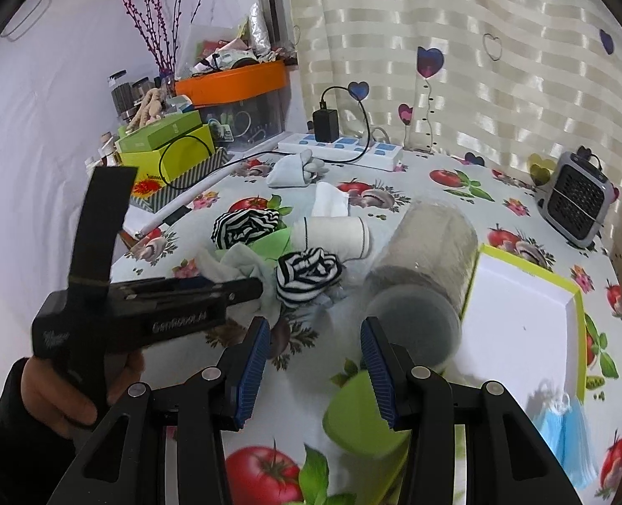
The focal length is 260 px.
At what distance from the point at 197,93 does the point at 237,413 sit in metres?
0.666

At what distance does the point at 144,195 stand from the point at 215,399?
0.579m

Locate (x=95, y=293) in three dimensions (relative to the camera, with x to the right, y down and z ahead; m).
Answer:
(-0.109, 0.020, 0.096)

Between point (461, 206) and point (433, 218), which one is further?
point (461, 206)

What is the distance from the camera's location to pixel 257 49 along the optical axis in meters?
0.486

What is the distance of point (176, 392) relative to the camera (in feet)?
0.225

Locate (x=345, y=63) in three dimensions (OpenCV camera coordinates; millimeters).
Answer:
(72, -402, 438)

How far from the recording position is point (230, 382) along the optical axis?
73 millimetres

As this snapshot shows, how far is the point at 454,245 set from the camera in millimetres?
200

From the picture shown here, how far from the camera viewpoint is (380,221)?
0.330 m

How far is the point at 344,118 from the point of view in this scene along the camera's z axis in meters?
0.542

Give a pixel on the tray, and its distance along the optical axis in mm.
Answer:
(524, 309), 200 mm

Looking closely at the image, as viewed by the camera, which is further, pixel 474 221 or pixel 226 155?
pixel 226 155

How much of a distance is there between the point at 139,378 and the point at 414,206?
0.294 m

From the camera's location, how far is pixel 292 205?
37.7 cm

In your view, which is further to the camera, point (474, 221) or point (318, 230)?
point (474, 221)

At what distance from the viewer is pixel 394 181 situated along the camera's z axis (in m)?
0.405

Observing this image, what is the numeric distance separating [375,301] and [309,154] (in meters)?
0.294

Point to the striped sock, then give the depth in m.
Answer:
(308,280), 0.211 m
